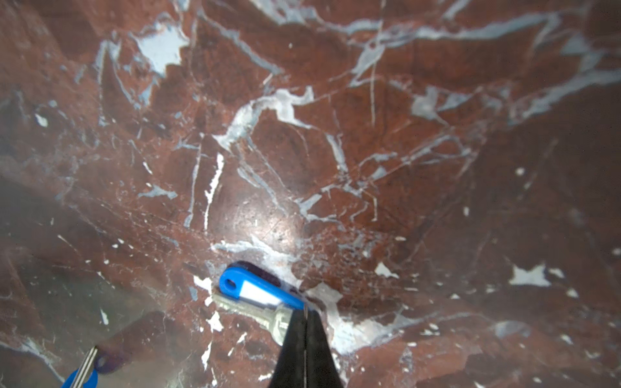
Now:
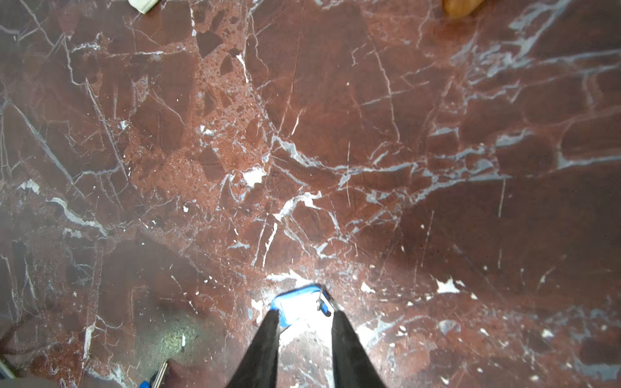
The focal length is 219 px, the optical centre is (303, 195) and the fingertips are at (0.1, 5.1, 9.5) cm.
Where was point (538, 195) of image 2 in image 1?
out of view
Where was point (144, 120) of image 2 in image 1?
out of view
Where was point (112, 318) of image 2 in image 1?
out of view
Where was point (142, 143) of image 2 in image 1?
out of view
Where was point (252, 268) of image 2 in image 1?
[187, 230]
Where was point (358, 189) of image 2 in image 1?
[396, 84]
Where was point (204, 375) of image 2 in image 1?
[144, 356]
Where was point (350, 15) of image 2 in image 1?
out of view
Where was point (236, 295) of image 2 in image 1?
[168, 268]
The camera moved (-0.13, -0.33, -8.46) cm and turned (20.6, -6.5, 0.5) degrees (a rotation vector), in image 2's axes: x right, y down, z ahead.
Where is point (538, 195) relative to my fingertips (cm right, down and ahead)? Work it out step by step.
In image 1: out of view, so can't triangulate
Depth by eye ≈ 12.7 cm
Right of the camera = (x − centre x) × depth ÷ focal length = (538 − 303) × 12.7 ÷ 219 = 13.6 cm
Down from the camera = (y − centre y) × depth ÷ focal length = (195 − 195) × 12.7 ÷ 219 = 0.0 cm
From the fingertips = (right, down, depth) − fingertips = (13.6, 0.0, 12.7) − (0.1, 5.1, 9.5) = (13.5, -5.1, 3.2) cm
Between the fingers? no
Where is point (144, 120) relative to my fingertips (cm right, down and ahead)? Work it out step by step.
In image 1: out of view, so can't triangulate
Depth by eye ≈ 23.0 cm
Right of the camera ≈ -16.7 cm
Down from the camera ≈ -7.4 cm
From the fingertips = (right, down, depth) − fingertips = (-16.7, -7.4, 23.0) − (0.1, 5.1, 9.5) = (-16.8, -12.5, 13.5) cm
Between the fingers? no
